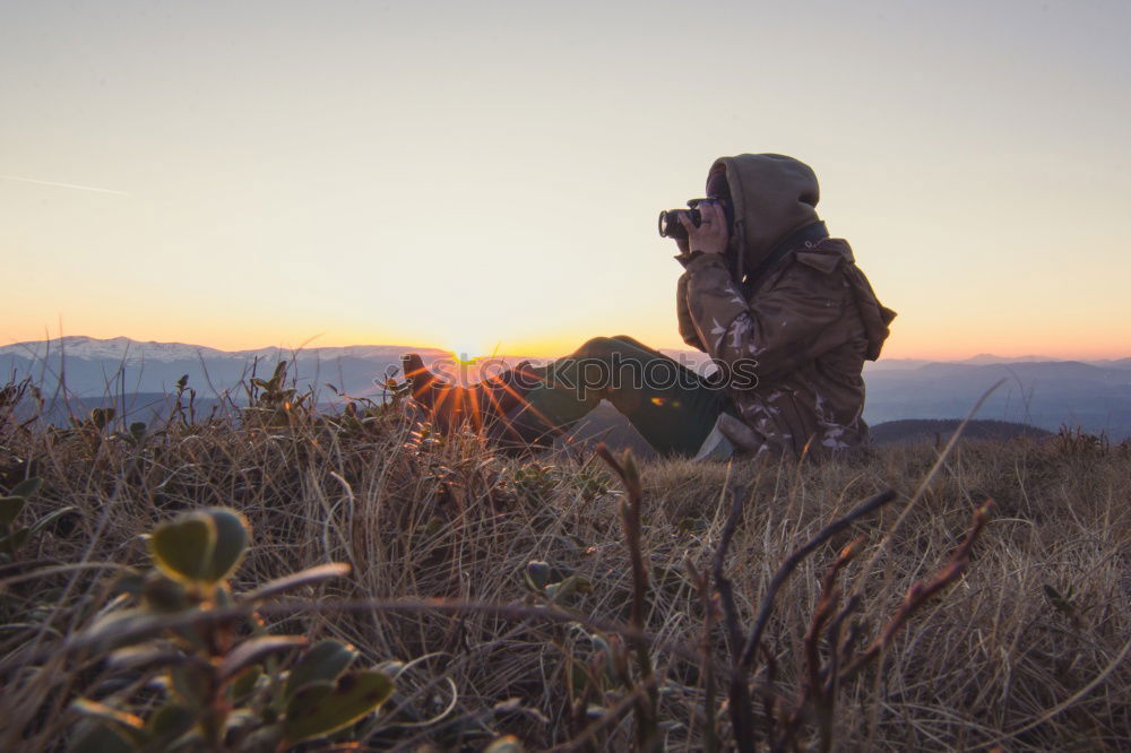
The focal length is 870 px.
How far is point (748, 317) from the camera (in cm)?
241.0
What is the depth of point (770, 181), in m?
2.52
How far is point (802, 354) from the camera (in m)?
2.42
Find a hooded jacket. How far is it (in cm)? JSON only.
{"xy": [785, 314], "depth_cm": 235.7}
